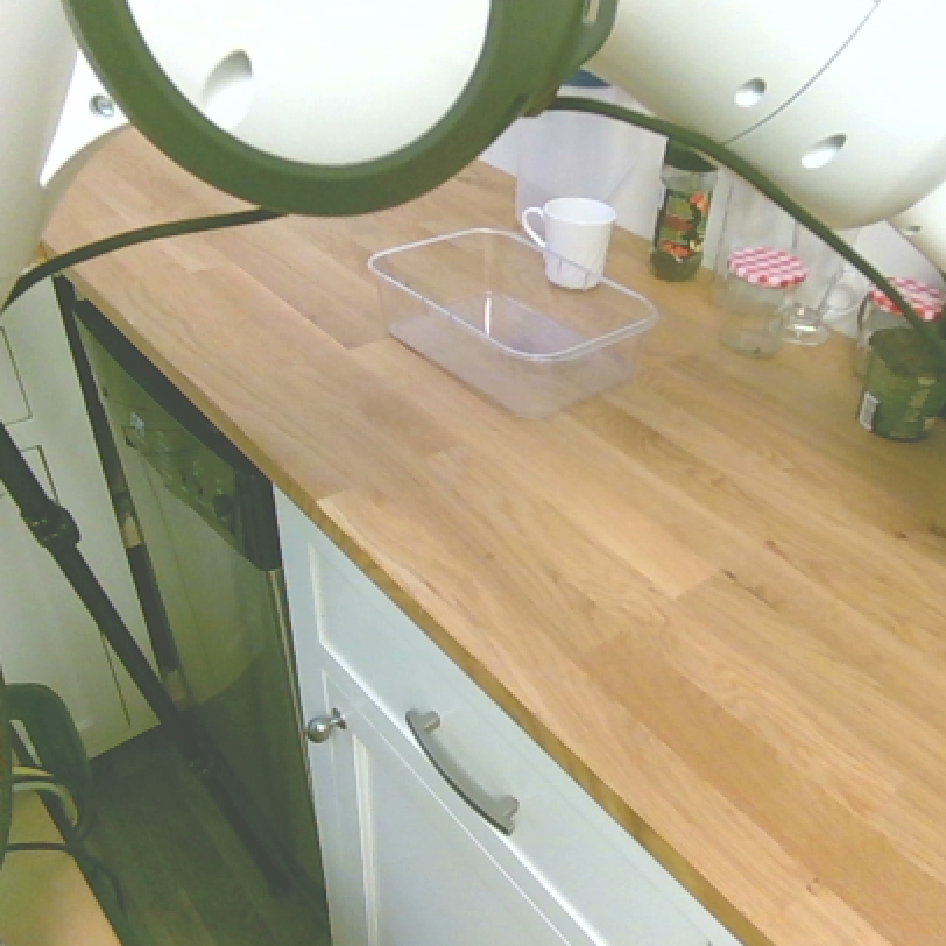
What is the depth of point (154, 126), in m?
0.182
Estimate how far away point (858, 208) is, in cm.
30.1
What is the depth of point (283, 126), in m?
0.179
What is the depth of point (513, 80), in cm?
19.3
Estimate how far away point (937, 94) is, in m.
0.263
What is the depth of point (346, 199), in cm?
19.7
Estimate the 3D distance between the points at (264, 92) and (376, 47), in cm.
2.3
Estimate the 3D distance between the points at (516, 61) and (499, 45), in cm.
0.7
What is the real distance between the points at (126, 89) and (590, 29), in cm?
10.3
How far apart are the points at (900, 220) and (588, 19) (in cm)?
26.0
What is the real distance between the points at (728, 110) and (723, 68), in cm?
1.5
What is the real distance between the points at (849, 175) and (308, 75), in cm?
17.8
